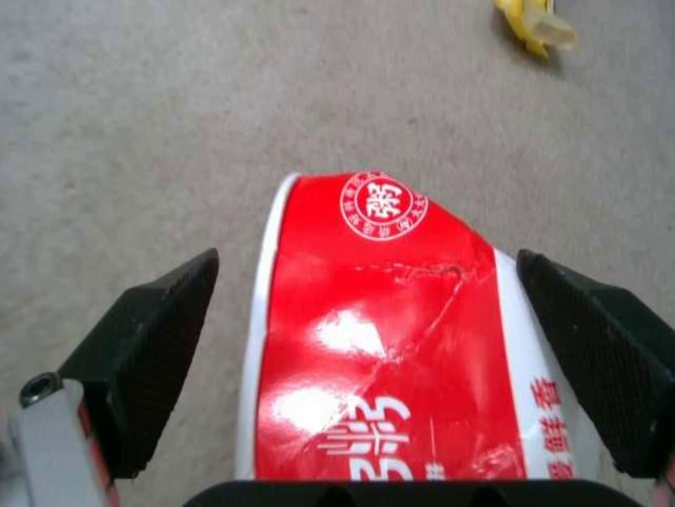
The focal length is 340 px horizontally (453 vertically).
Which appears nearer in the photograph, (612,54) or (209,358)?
(209,358)

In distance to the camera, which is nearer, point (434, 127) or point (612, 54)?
point (434, 127)

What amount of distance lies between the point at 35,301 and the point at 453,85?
292 mm

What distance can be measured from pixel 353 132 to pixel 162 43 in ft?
0.47

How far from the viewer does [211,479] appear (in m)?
0.14

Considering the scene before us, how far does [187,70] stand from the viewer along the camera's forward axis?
0.24m

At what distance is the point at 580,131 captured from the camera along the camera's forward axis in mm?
281

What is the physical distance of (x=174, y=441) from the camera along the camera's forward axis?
0.14 meters

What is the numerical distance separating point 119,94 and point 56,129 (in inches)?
1.49

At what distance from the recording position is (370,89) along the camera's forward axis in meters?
0.26

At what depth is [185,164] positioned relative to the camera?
203 millimetres

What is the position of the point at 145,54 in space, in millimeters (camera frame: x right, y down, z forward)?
(-132, -104, 234)

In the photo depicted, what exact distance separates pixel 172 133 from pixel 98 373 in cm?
17.0

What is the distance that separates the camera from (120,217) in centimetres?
18.3

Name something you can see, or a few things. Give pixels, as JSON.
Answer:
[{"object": "crushed red-and-white cup", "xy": [394, 332]}]

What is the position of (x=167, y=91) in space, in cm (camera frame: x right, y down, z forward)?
(-11.3, -8.1, 22.5)

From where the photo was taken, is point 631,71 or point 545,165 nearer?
point 545,165

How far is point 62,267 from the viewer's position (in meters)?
0.17
